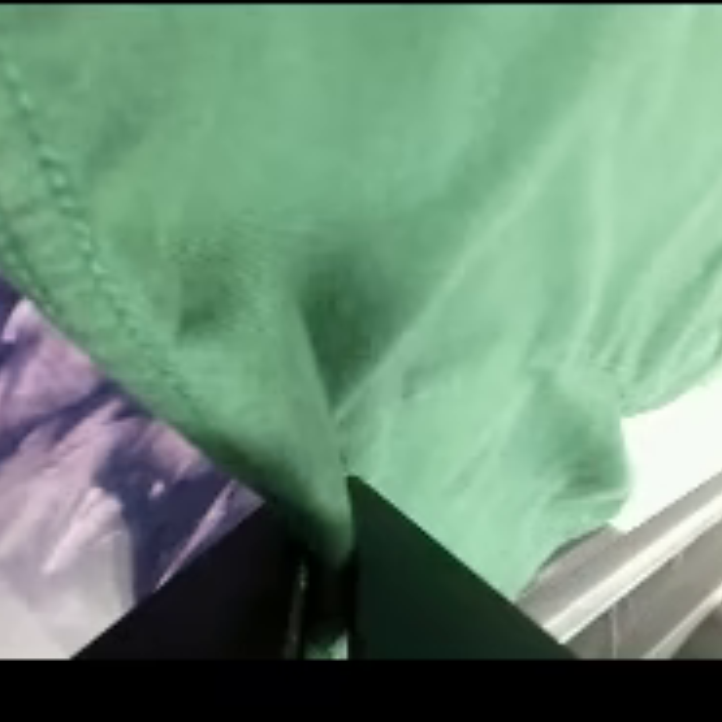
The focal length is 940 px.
**Question:** The spot at pixel 684,599 further away than the spot at pixel 1,325?
**Answer:** yes

**Question:** The spot at pixel 115,552 or the spot at pixel 76,364, farther from camera?
**Answer:** spot at pixel 115,552

**Question:** I need the actual distance from the spot at pixel 638,618 to the spot at pixel 13,341, not the on-screen one. Measure in cm. Digits only.
**Answer:** 55.0

**Question:** depth check: the spot at pixel 638,618 vs the spot at pixel 13,341, which is farther
**Answer:** spot at pixel 638,618

**Question:** Depth estimate for the spot at pixel 665,509, please. Measure in cm. Digits only.
**Answer:** 57.0

